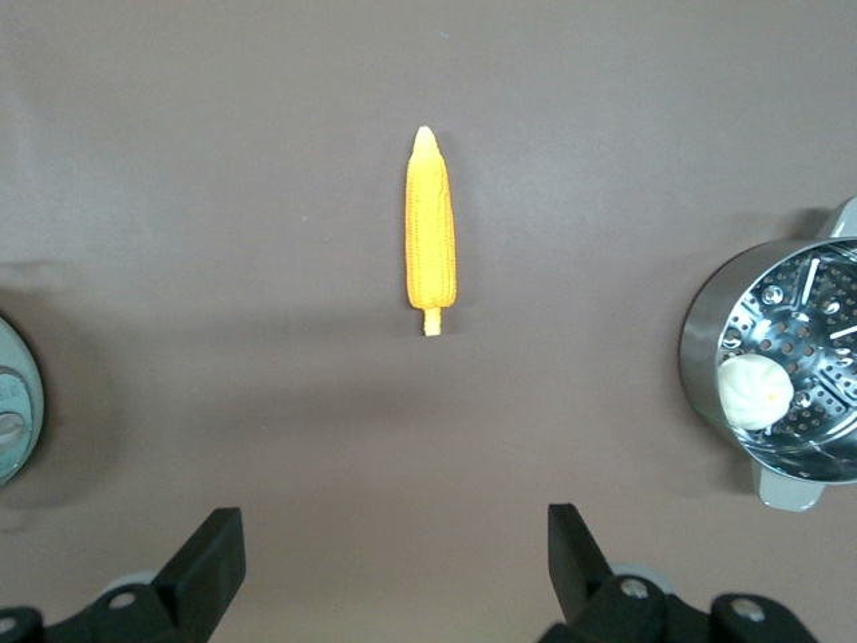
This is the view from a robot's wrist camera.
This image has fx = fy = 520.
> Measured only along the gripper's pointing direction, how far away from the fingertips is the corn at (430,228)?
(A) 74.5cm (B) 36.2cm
B
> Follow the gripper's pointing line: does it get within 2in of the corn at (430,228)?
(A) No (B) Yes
A
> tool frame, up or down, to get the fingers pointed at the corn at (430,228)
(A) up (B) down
A
